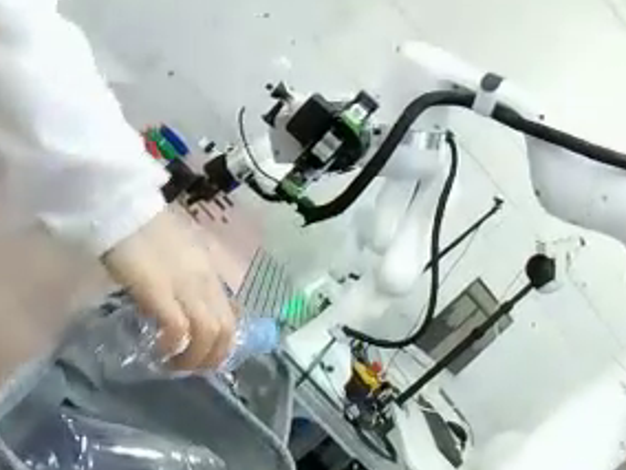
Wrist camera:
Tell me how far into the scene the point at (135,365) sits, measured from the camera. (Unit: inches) Its depth is about 26.3 in.
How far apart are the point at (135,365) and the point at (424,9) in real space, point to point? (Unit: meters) The distance is about 2.938 m.
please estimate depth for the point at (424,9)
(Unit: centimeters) 332.6 cm.
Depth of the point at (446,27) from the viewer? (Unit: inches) I'd say 131.2 in.
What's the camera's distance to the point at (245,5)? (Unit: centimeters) Depth: 337.1 cm.
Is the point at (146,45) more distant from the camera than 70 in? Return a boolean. true
